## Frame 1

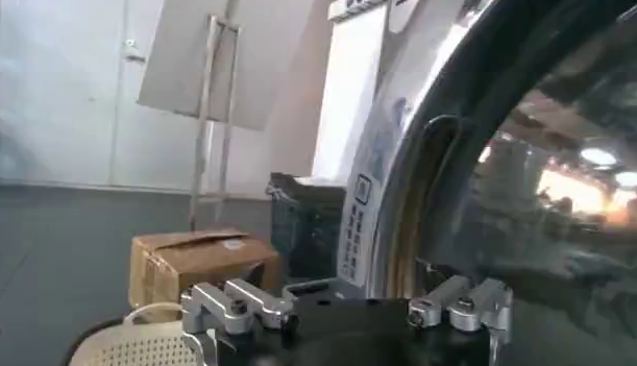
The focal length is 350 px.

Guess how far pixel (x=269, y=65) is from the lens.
1501mm, roughly.
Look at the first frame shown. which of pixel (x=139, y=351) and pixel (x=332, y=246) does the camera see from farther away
Pixel (x=332, y=246) is further away.
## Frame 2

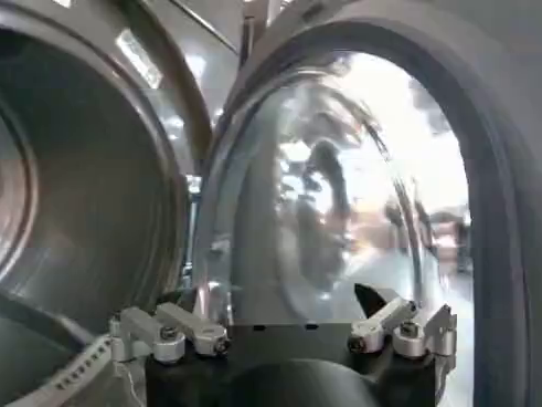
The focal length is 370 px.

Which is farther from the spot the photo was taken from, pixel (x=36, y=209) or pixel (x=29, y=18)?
Farther: pixel (x=36, y=209)
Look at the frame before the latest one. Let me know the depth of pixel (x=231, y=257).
Its depth is about 1040mm.
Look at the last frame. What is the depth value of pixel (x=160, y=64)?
Roughly 487mm from the viewpoint.
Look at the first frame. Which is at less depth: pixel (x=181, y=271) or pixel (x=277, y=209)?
Pixel (x=181, y=271), by the look of it.
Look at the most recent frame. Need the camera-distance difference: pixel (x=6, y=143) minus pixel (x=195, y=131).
by 421mm
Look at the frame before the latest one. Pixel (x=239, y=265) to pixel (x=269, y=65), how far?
The distance is about 893mm.
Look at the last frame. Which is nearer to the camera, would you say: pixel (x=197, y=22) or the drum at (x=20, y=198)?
Pixel (x=197, y=22) is in front.
